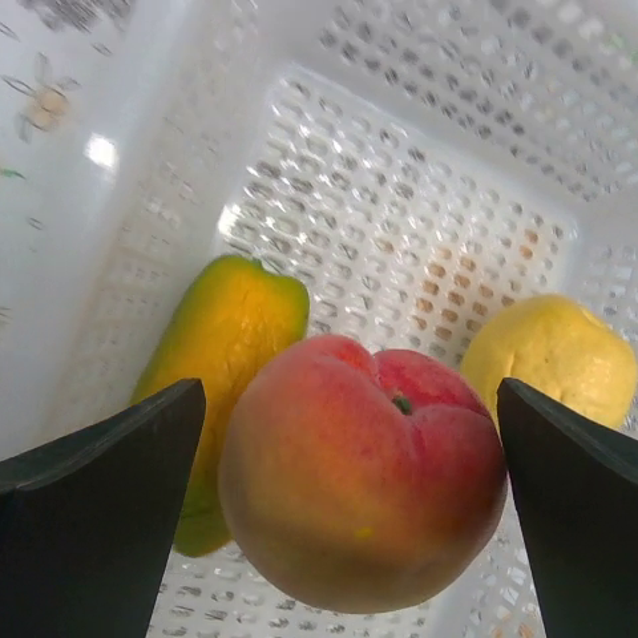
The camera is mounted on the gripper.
The fingertips would come level with the basket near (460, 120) after a forward move of 14.6 cm.
Relative to the end effector, the green-yellow mango-like fruit falls on the left.
The sideways correction needed to align the end effector with the red-orange peach is 0.4 cm right.
Measured along the approach axis, the fingertips are short of the green-yellow mango-like fruit by 2.1 cm.
With the gripper as reference, the basket sits to the right.
To be in line with the lemon, the fingertips should slide 8.2 cm right.
The lemon has a depth from the camera of 21.3 cm.
